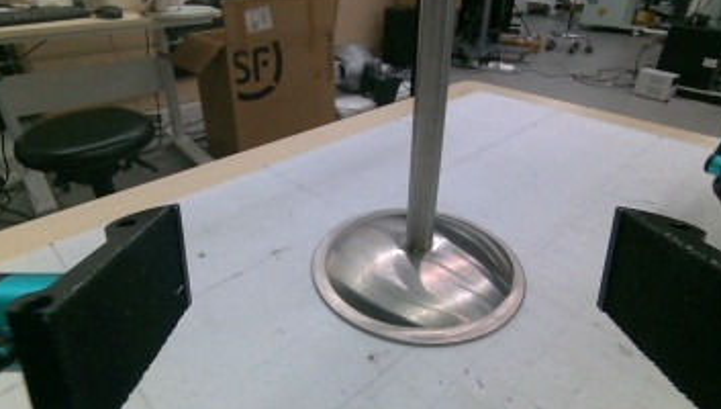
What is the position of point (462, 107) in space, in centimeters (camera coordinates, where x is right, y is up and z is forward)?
(14.6, 13.9, 63.7)

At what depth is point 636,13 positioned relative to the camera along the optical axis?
4179 mm

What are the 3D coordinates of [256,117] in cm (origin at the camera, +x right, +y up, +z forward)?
(-42.3, 35.2, 178.3)

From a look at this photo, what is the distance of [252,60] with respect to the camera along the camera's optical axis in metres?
1.673

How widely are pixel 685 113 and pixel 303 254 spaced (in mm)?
3214

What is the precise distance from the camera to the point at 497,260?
32.8cm

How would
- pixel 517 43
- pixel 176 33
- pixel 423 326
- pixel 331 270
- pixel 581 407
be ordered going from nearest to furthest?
1. pixel 581 407
2. pixel 423 326
3. pixel 331 270
4. pixel 176 33
5. pixel 517 43

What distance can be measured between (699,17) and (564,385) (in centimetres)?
393.9

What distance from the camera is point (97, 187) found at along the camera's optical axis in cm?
112.9

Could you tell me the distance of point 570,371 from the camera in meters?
0.249

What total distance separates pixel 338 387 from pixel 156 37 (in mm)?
1906

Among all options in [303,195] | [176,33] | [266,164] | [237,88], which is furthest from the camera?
[176,33]

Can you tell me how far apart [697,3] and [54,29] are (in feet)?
13.373

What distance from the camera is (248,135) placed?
179.1 cm

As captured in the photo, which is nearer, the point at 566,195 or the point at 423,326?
the point at 423,326

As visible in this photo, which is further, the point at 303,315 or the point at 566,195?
the point at 566,195

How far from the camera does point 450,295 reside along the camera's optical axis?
0.295 meters

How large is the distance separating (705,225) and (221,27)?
5.228ft

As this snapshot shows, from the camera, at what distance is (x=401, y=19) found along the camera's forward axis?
3206 mm

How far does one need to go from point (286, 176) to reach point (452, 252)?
0.636ft

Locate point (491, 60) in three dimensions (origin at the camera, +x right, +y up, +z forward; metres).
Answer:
(1.064, 1.176, 3.627)

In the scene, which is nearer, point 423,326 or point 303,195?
point 423,326

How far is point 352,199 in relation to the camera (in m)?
0.408
